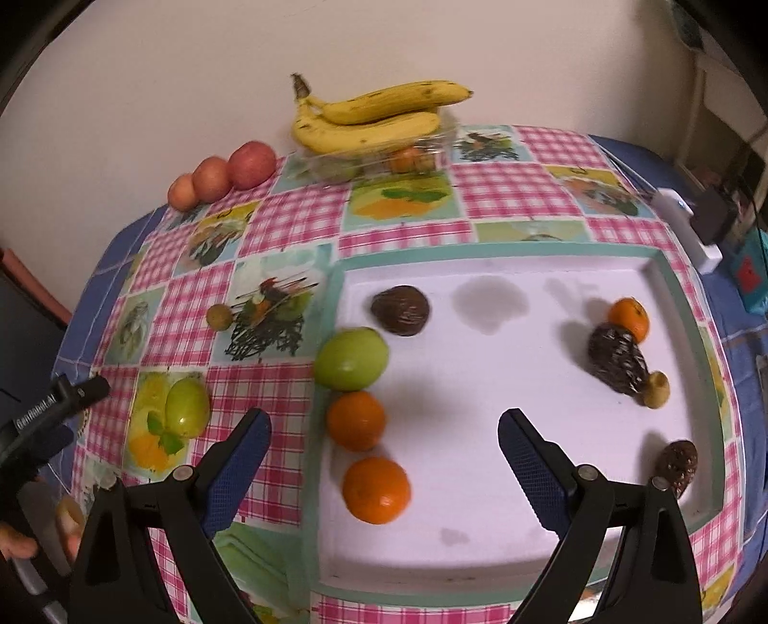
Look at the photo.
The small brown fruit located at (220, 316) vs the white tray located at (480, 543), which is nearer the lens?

The white tray.

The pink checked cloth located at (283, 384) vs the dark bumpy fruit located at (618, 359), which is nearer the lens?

The dark bumpy fruit.

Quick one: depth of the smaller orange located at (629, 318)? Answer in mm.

144 millimetres.

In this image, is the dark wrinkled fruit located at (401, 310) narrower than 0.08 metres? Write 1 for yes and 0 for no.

1

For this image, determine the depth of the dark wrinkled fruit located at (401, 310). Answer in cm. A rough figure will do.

18 centimetres.

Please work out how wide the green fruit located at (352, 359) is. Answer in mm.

43 millimetres.

